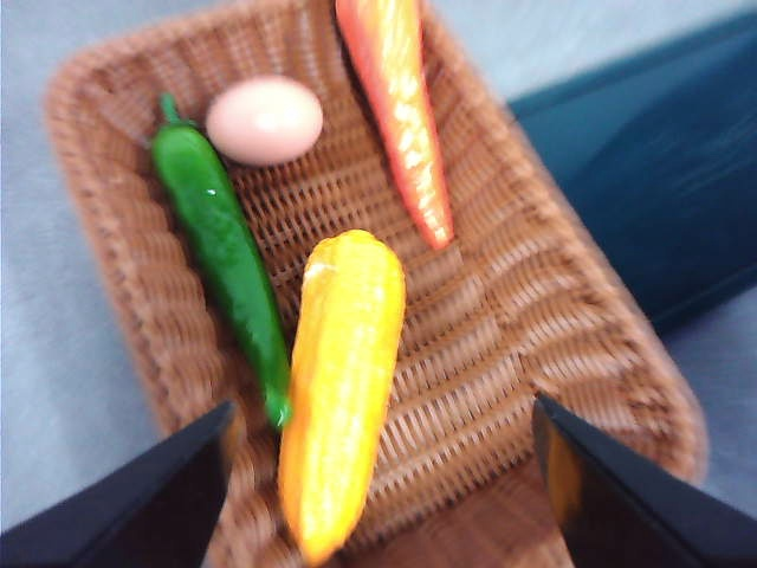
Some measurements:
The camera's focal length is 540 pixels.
[INFO] the green cucumber located at (224, 247) width: 3.0 cm
[INFO] the pinkish egg located at (264, 120) - width: 5.9 cm
[INFO] the pinkish egg located at (264, 120)–the brown wicker basket located at (568, 308) distance: 17.4 cm
